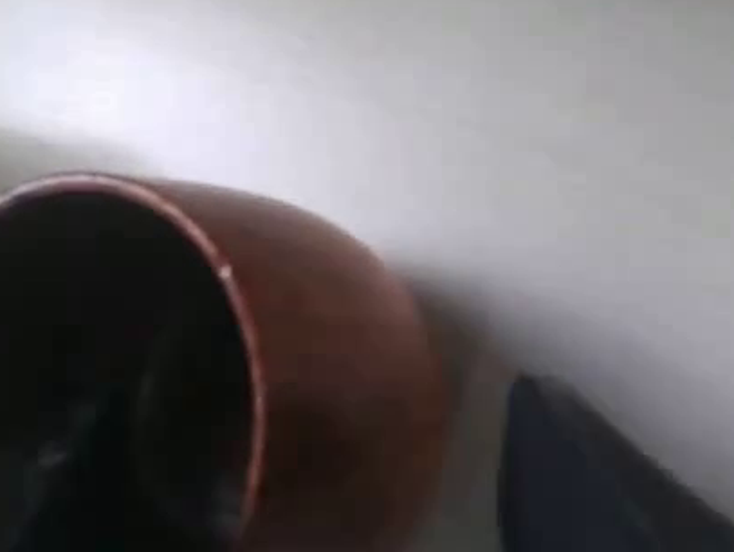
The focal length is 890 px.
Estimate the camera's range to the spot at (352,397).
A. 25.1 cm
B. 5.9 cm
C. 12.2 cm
C
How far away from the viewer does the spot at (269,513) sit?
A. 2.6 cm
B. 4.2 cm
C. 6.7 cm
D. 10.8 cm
D
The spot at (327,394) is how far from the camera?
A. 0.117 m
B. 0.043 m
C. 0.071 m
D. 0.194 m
A
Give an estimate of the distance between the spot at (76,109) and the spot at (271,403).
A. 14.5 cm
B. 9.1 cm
A
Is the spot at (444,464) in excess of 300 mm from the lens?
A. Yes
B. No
B
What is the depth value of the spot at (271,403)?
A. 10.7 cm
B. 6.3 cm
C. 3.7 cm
A
